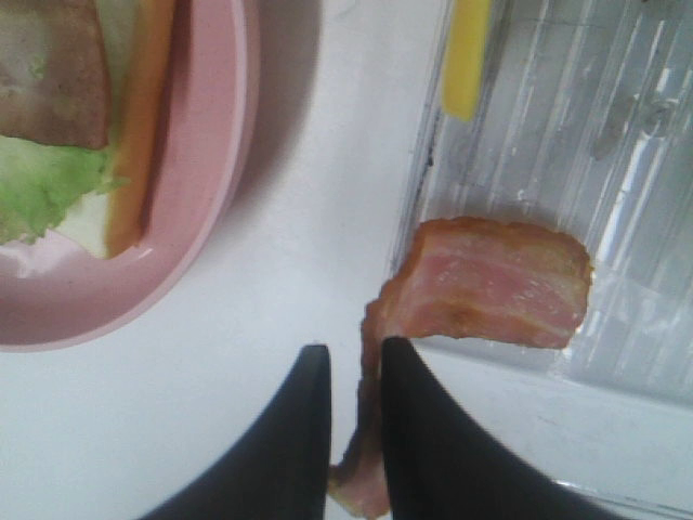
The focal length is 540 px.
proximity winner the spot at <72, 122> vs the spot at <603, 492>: the spot at <72, 122>
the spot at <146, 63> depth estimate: 161 millimetres
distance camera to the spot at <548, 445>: 207 millimetres
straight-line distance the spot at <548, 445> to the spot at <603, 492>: 29 millimetres
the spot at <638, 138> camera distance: 164 millimetres
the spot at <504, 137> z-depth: 171 millimetres
